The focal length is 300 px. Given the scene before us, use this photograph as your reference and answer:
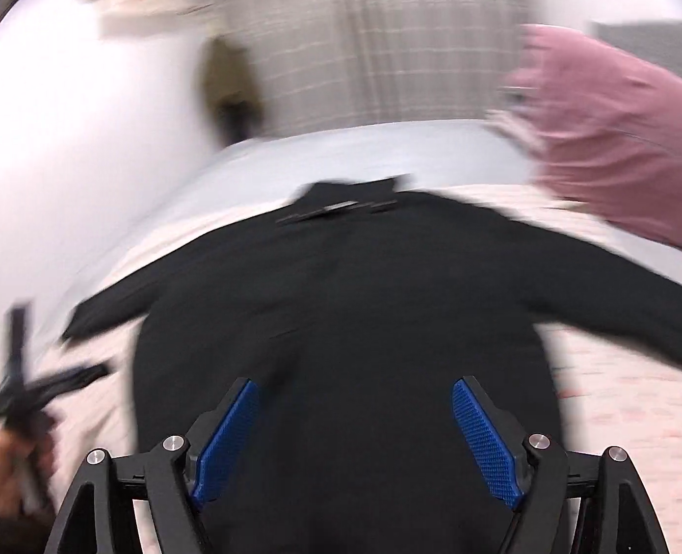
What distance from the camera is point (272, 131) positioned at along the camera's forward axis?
2300mm

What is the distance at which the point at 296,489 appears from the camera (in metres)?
0.202

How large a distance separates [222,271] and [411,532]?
1.555ft

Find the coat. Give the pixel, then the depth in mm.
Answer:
[346,299], 379 mm

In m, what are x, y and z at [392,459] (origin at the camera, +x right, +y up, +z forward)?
(0.041, -0.148, 0.212)

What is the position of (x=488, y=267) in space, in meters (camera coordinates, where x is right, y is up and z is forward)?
(0.192, 0.014, 0.361)

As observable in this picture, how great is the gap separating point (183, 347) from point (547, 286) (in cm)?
48.4

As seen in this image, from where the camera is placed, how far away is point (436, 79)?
187.0 cm

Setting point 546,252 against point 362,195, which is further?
point 362,195

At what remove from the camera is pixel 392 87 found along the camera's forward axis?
1.971m

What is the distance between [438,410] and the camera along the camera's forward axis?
0.236 m

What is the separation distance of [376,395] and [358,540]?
13.7 centimetres

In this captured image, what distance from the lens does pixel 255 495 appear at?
0.200 meters

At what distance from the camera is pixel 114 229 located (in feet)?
4.207

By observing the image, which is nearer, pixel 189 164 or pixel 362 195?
pixel 362 195

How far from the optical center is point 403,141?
1.032 metres

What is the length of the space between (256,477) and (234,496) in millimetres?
29
